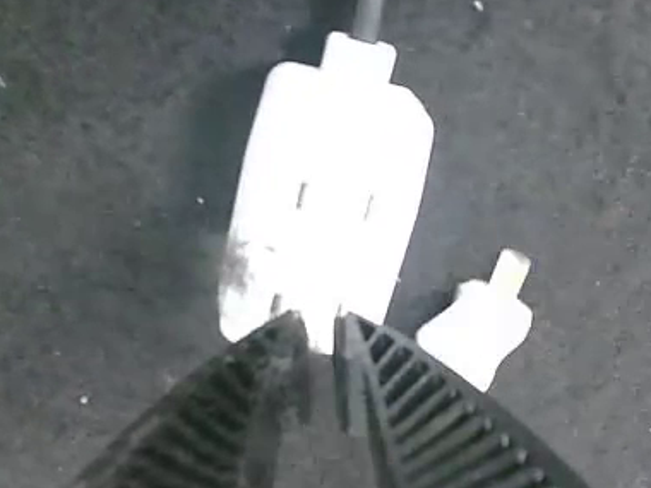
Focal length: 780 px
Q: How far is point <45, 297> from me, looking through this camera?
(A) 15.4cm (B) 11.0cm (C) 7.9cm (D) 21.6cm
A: A
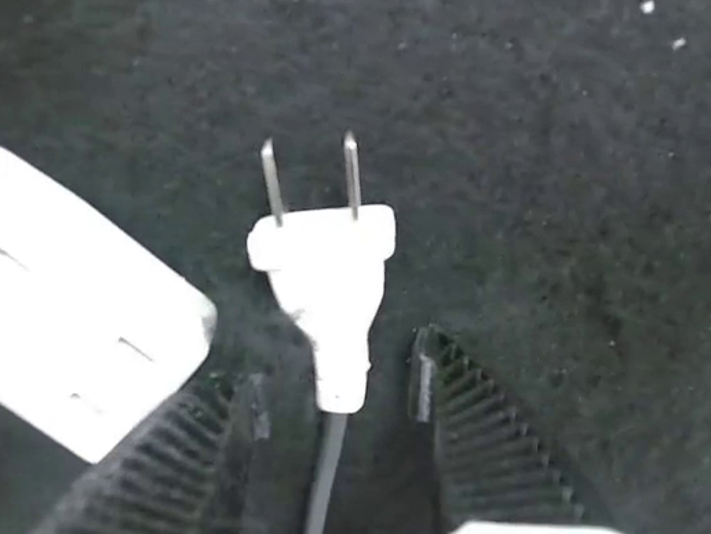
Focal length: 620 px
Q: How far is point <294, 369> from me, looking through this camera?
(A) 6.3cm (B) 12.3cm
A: B
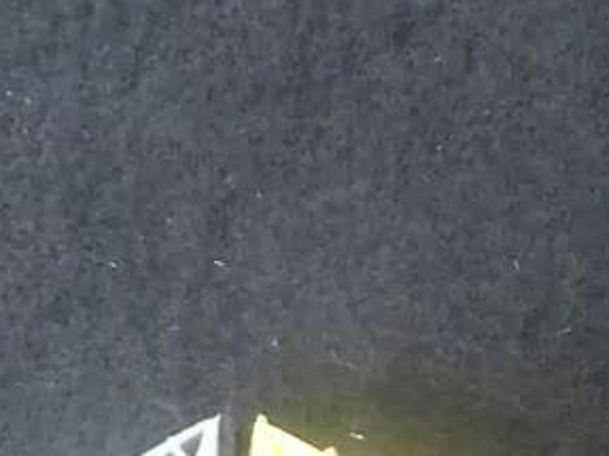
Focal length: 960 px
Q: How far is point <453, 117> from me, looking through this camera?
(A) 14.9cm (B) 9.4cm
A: A
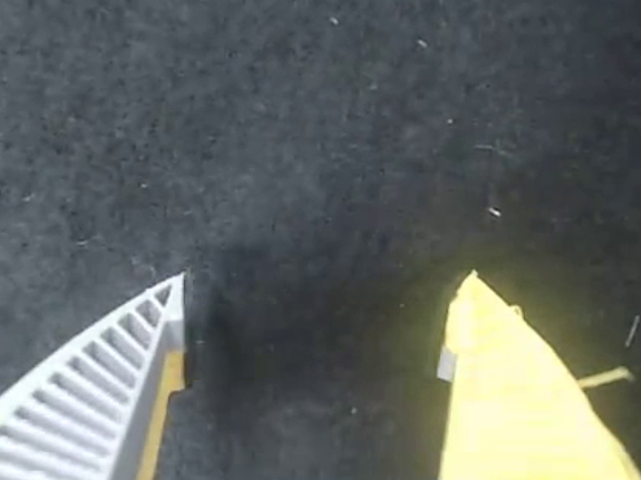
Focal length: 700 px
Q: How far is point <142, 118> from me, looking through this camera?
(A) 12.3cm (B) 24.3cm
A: A
